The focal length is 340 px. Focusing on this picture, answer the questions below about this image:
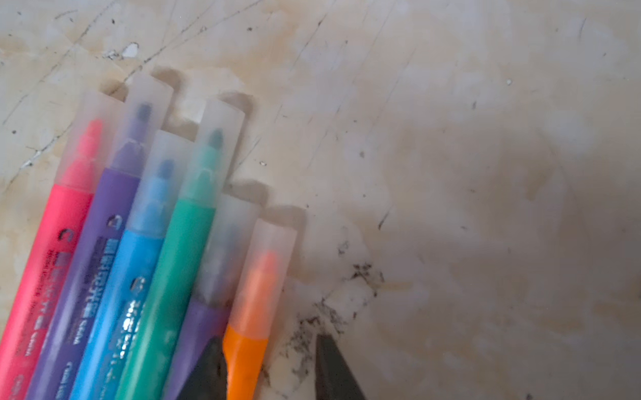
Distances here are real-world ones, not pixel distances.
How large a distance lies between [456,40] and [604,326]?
0.349 feet

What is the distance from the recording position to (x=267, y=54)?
13.4cm

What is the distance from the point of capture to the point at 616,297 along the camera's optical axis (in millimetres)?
137

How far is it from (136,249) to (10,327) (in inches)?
2.07

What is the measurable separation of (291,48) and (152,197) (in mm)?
78

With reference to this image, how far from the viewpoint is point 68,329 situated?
4.56 inches

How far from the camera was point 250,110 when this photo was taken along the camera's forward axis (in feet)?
0.43

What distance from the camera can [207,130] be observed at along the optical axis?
5.04 inches

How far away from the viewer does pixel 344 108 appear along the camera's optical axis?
134 mm

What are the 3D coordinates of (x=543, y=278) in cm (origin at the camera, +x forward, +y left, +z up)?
(13.6, -7.6, -2.5)

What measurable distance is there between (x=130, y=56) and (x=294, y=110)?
7.3cm

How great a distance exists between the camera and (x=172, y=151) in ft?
0.40

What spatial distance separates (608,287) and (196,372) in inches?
5.46

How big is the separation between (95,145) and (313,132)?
8.5 centimetres

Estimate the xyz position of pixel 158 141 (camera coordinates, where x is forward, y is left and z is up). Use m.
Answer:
(0.122, 0.062, 0.021)

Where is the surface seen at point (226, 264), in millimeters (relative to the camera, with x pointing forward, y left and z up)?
(124, 35, -22)

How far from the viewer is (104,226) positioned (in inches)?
4.66

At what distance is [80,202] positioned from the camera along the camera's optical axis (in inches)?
4.66
